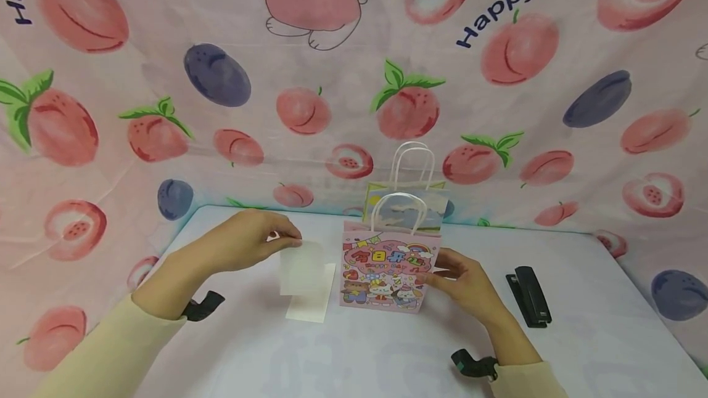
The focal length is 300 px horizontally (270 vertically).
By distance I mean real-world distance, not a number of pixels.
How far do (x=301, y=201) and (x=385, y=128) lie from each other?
0.301 metres

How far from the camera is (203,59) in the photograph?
457mm

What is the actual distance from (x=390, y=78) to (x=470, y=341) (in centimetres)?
50.0

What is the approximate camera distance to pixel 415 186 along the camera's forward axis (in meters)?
0.534

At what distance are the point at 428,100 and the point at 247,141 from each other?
347 millimetres

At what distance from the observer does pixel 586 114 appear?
49.1 cm

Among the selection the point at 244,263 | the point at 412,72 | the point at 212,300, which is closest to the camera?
the point at 244,263

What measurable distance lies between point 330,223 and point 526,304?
426 mm

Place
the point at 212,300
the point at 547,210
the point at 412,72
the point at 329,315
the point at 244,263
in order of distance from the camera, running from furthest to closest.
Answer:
1. the point at 547,210
2. the point at 329,315
3. the point at 412,72
4. the point at 212,300
5. the point at 244,263

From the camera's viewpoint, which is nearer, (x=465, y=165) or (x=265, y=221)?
(x=265, y=221)

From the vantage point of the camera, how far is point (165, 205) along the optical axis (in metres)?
0.649

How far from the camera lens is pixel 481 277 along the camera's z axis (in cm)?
44.5

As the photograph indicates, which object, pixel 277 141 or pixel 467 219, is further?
pixel 467 219

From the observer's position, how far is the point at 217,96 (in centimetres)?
50.5

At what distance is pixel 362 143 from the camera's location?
56.2 centimetres

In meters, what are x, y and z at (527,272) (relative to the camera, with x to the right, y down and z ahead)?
(0.338, 0.160, 0.569)

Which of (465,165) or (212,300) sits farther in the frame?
(465,165)

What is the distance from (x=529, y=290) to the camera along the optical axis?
54.6cm

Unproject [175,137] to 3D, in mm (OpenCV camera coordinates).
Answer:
(-352, -136, 593)

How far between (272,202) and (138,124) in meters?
0.307

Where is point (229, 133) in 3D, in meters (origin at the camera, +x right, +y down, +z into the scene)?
(-0.235, -0.138, 0.569)

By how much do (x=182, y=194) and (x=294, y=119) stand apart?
0.369m

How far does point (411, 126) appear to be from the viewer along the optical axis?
1.737ft
